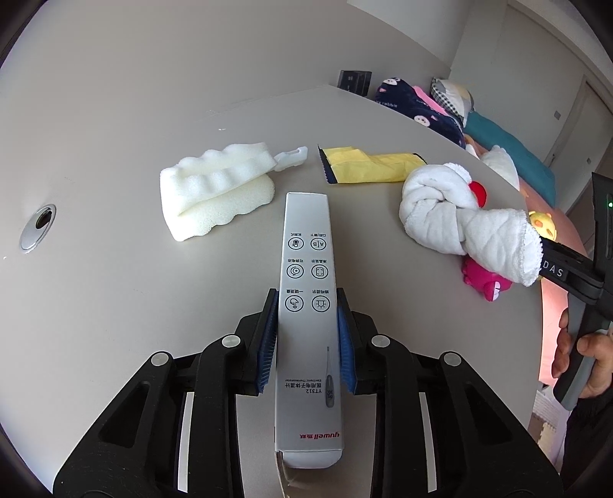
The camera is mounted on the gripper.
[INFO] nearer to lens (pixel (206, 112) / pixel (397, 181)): pixel (397, 181)
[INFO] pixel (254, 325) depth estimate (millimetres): 88
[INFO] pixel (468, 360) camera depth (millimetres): 117
